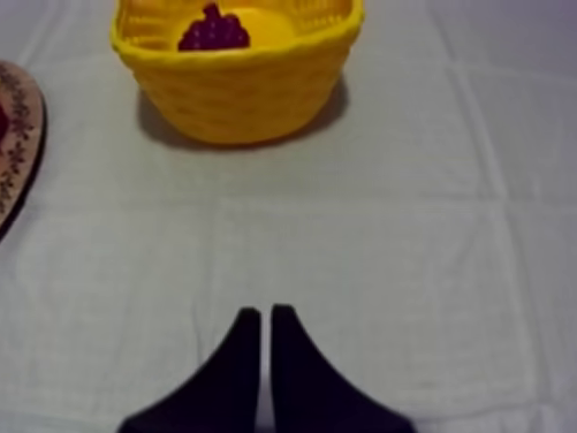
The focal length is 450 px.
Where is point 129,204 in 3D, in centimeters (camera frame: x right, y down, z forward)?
(-12.0, -0.9, 32.4)

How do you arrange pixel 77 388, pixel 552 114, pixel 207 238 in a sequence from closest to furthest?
pixel 77 388
pixel 207 238
pixel 552 114

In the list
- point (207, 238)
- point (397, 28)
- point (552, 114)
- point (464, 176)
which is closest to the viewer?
point (207, 238)

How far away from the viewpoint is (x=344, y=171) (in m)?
0.345

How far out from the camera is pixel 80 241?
306 mm

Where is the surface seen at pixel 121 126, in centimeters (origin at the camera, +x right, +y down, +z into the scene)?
(-14.5, -7.9, 36.5)

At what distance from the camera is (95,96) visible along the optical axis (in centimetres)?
38.4

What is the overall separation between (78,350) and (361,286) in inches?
7.66

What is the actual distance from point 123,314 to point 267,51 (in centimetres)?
19.3

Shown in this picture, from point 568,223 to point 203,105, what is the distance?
310 millimetres

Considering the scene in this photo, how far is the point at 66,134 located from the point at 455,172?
33.7 centimetres

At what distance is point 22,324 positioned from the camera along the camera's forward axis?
27.0cm

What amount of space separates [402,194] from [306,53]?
13.1cm

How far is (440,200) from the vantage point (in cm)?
33.5

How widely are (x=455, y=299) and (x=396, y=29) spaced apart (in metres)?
0.305

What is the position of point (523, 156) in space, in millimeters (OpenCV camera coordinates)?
(213, -55, 364)

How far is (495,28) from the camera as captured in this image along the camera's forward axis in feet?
1.535

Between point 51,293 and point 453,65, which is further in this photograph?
point 453,65

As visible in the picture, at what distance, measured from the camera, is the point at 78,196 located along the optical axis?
32.7 centimetres

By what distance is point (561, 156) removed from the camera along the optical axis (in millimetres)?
368

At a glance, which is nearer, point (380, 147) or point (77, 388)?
point (77, 388)

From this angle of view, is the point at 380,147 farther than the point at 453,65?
No

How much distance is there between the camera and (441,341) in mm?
277
